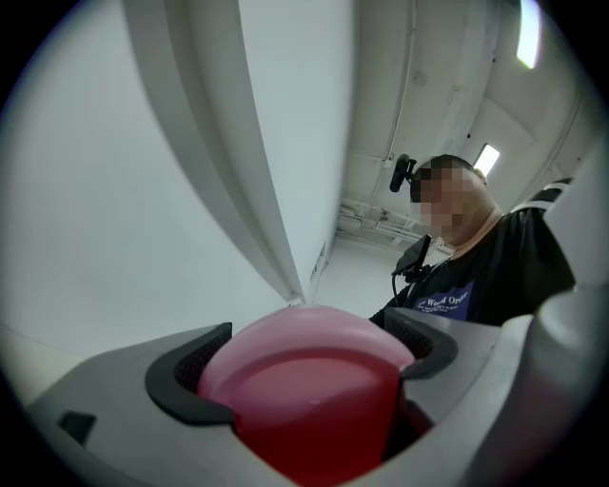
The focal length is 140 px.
please estimate depth for the surface at [375, 170]
Round it. Don't use digits.
=> One hundred seventy-four centimetres.
please estimate depth for the surface at [212, 303]
Round it. Don't use digits.
=> Fifty-three centimetres.
please estimate depth for the surface at [373, 227]
Round it. Don't use digits.
=> Two hundred sixty-two centimetres.
